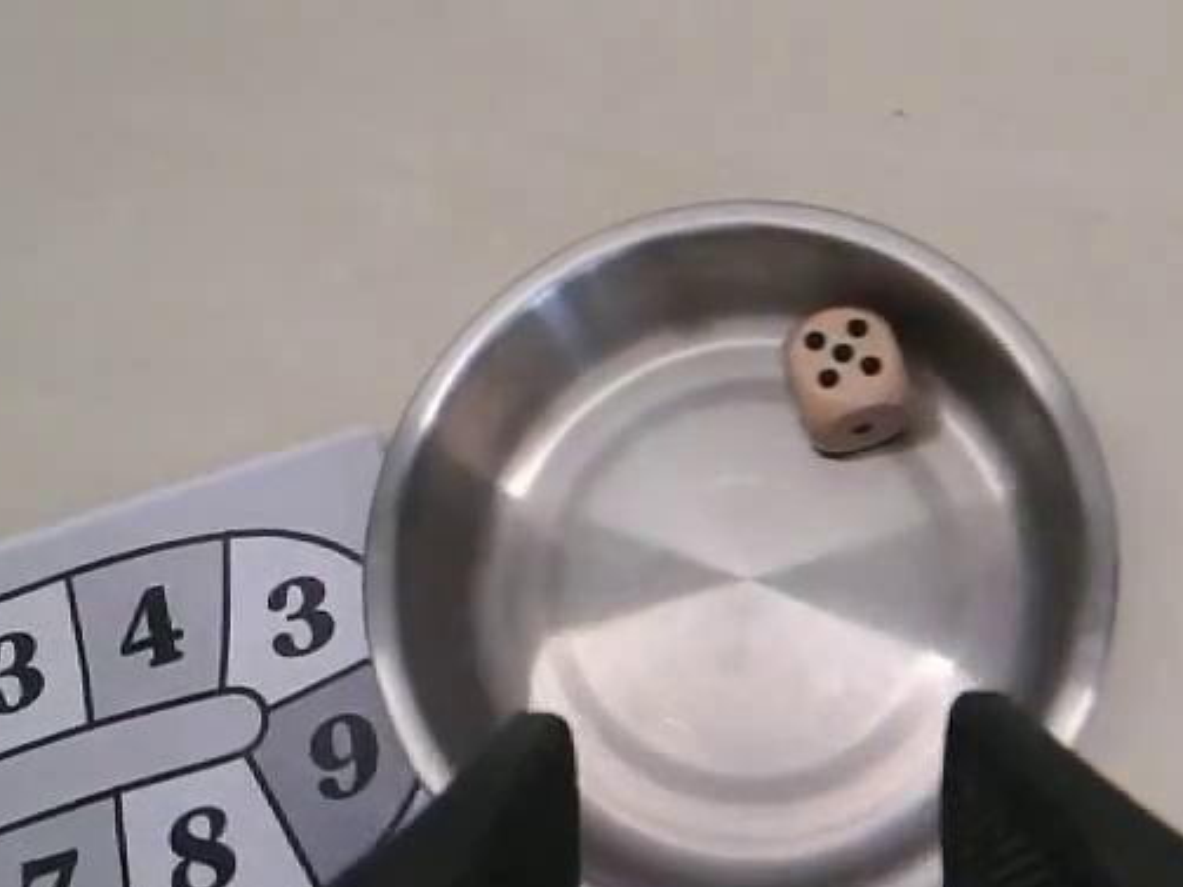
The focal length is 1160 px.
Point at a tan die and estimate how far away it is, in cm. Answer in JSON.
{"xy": [850, 379], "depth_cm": 29.4}
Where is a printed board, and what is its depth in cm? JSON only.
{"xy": [104, 709], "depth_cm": 32.8}
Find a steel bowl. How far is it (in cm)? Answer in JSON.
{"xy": [469, 450], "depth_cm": 31.0}
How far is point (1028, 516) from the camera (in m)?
0.30
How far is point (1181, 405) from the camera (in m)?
0.31
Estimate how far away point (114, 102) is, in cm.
39.2
